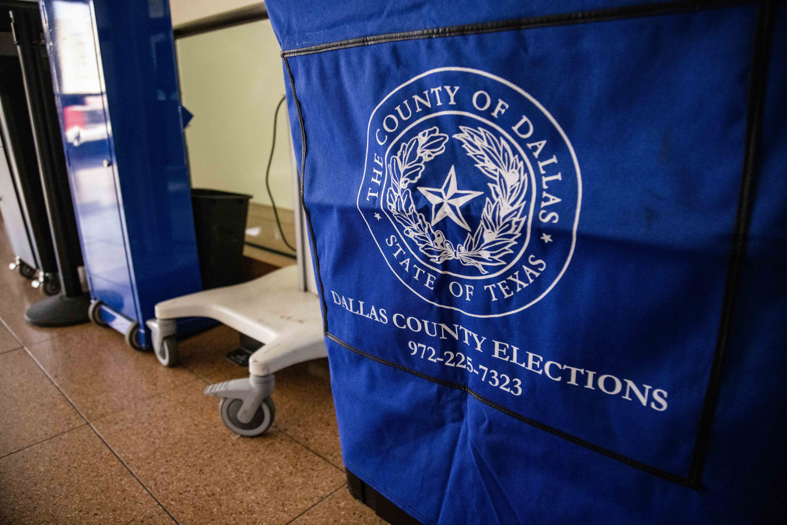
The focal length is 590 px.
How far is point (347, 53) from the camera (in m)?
0.70
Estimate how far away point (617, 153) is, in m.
0.57
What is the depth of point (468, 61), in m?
0.62
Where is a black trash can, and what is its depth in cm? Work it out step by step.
Pixel: (219, 235)
Edge pixels: (217, 190), (221, 286)
Apparent span = sqrt((221 - 217)**2 + (286 - 190)**2) = 96 px
Real span ~ 29.0 cm
Depth = focal length * real span / apparent span = 590 * 29.0 / 96 = 178.2 cm
